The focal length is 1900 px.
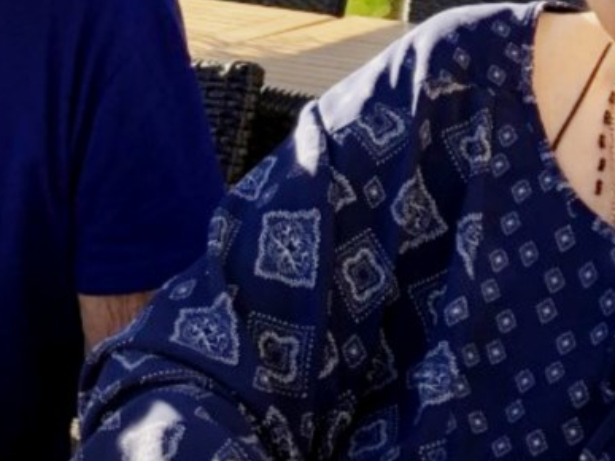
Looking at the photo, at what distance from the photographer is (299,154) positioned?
169cm

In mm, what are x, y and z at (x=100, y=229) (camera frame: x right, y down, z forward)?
(-206, -1, 1895)

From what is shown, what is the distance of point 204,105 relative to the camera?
6.90 feet

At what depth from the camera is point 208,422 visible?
1.60m

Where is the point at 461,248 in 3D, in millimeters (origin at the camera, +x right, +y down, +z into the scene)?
(134, 16, 1677)

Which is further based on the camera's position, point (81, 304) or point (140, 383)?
point (81, 304)

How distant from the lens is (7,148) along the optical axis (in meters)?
1.89

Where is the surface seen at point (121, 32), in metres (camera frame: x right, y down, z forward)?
(-0.19, -0.20, 1.90)

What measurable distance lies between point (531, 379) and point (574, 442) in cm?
6

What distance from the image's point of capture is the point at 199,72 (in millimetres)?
2251

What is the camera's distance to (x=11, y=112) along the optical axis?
74.7 inches

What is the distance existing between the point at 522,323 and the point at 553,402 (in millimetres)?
72

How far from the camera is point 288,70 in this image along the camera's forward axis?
125 inches

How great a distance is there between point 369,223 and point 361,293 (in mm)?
62

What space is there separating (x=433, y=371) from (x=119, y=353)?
27cm

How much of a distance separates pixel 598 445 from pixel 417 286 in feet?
0.71

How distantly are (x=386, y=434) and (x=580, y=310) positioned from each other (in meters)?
0.20

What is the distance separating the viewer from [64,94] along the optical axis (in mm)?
1897

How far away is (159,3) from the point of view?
1937mm
